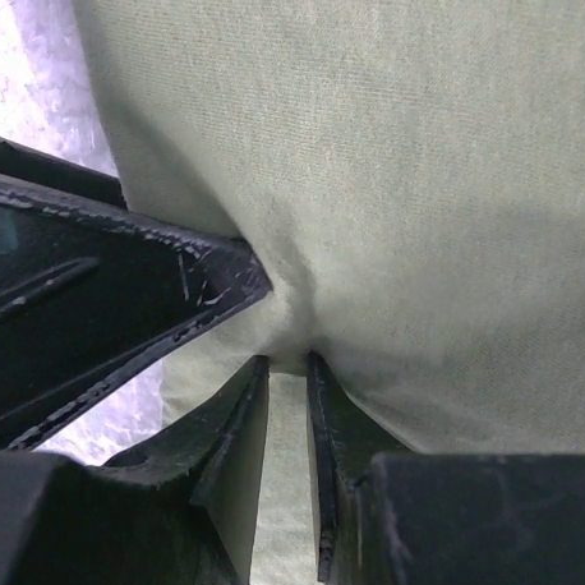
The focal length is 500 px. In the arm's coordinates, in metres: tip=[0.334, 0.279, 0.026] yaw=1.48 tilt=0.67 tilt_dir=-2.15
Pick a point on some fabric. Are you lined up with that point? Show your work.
Fabric: at (456, 179)
Going straight down, the gripper lands at: (291, 361)
Gap right in the picture ≈ 0.039 m
Gap up in the picture ≈ 0.062 m
Picture right, in the arm's axes = (cos(yaw), sin(yaw)) = (cos(1.48), sin(1.48)) = (0.091, 0.996)
Picture up, in the arm's axes = (-sin(yaw), cos(yaw)) = (-0.996, 0.091)
Move = gap right × picture right + gap up × picture up = 0.039 × (0.091, 0.996) + 0.062 × (-0.996, 0.091) = (-0.058, 0.044) m
New position = tip + move = (0.334, 0.279) + (-0.058, 0.044) = (0.276, 0.323) m
Distance to move = √((-0.058)² + 0.044²) = 0.073 m
Lined up (within 0.02 m)? 0.073 ≥ 0.02, so no
